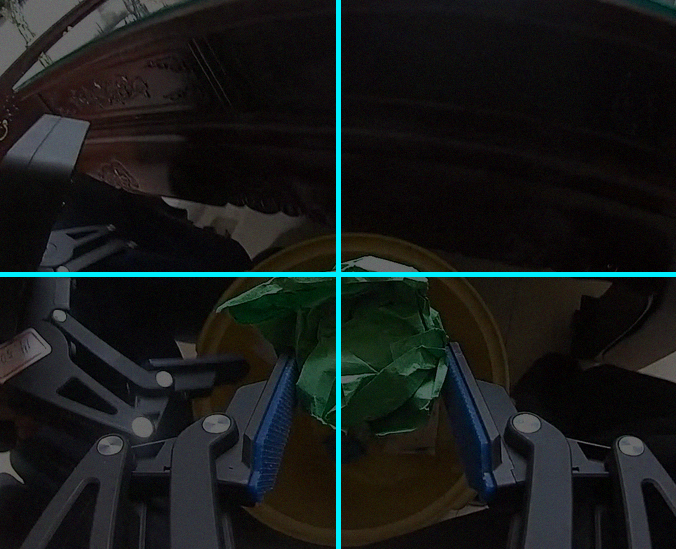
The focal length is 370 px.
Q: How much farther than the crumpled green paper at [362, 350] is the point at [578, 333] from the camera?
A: 37.5 cm
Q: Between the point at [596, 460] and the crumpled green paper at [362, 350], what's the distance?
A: 7.4 cm
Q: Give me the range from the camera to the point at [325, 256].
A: 37.7 cm
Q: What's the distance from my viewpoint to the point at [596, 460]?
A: 6.3 cm
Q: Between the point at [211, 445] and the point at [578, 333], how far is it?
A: 58.1 cm
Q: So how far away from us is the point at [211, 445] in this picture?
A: 7.1 cm
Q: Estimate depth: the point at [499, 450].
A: 6.9 cm
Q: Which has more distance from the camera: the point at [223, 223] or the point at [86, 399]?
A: the point at [223, 223]
